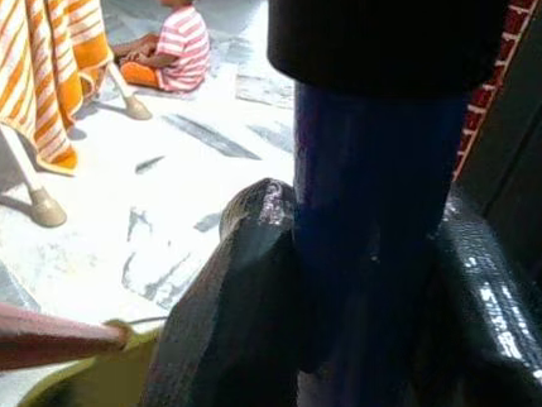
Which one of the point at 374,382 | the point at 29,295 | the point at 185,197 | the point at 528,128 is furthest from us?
the point at 185,197

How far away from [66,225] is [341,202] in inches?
47.61

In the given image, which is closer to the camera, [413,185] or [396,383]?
[413,185]

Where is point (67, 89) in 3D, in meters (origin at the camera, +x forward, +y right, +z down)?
(1.194, -0.467, -0.264)

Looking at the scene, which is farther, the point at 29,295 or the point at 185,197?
the point at 185,197

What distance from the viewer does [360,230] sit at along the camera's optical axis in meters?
0.062

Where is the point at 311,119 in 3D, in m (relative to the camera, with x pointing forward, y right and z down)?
(0.059, 0.005, -0.010)

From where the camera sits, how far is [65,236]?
3.771ft

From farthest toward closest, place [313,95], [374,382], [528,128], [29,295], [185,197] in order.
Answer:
1. [185,197]
2. [29,295]
3. [528,128]
4. [374,382]
5. [313,95]

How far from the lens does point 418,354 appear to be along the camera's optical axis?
2.93 inches

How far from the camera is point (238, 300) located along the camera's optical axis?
6.2 cm

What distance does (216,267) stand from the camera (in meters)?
0.069

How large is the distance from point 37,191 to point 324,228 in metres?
1.193

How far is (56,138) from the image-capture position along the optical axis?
4.047 ft

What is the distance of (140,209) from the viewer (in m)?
1.251

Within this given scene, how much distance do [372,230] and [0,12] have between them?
1.145 m

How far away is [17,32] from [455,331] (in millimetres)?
1173

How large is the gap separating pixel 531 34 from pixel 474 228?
330 mm

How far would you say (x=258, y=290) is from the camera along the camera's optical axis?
0.209ft

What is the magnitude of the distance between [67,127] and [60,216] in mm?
228

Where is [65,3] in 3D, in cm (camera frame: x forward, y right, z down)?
(111.0, -44.4, -43.3)

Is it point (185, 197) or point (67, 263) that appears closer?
point (67, 263)

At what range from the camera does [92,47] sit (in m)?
1.212
